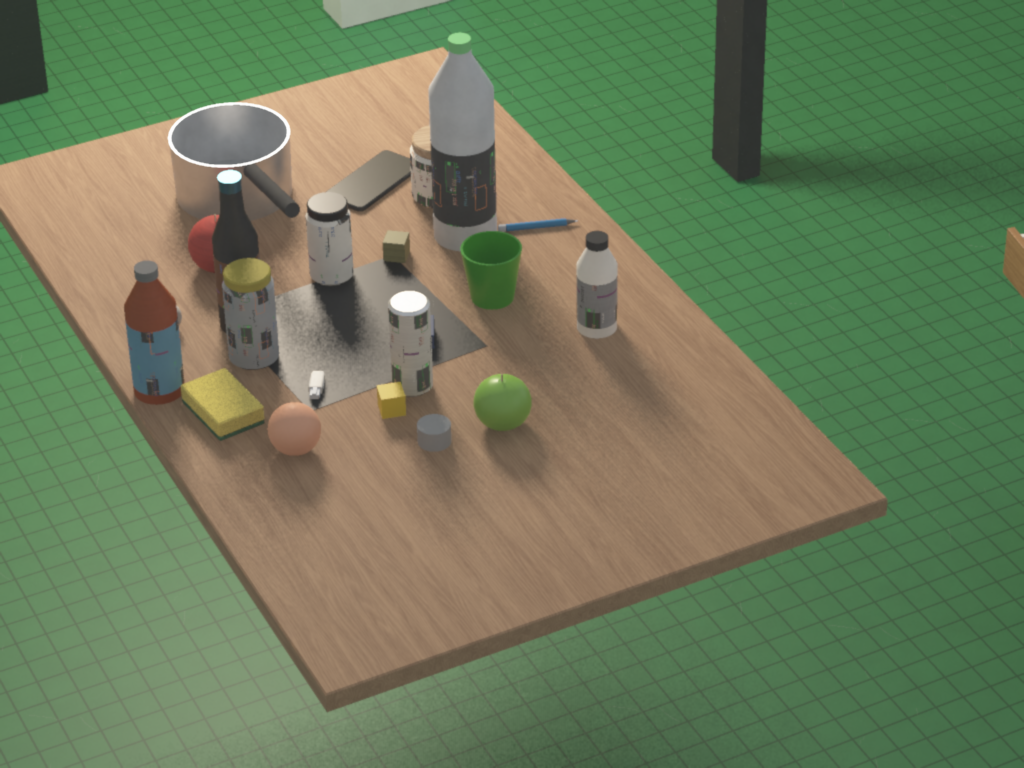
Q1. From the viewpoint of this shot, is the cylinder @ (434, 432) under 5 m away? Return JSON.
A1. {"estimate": true}

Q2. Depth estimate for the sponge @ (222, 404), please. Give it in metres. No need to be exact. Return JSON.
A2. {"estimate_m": 3.6}

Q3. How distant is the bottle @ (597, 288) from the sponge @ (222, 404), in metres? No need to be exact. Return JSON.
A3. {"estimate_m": 0.5}

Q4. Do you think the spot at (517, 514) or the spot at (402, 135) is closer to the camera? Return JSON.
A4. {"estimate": "spot at (517, 514)"}

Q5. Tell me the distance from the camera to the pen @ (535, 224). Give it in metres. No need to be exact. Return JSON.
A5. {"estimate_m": 4.0}

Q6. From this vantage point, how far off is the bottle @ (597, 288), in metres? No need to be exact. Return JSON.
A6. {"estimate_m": 3.7}

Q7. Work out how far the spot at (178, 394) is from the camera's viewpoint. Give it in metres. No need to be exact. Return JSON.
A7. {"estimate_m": 3.7}

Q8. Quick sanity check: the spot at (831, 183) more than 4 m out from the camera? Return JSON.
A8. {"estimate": true}

